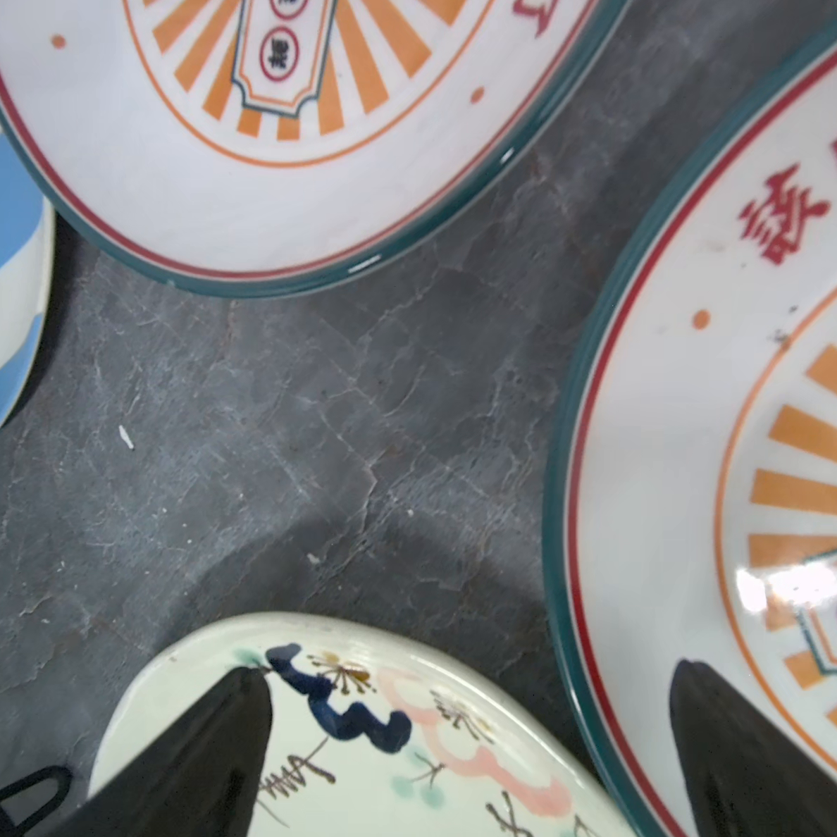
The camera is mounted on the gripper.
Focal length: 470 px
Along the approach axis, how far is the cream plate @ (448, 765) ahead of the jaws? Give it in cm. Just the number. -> 1.7
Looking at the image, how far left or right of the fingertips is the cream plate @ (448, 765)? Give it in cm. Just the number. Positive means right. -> -0.7
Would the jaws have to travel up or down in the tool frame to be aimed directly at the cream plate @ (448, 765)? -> down
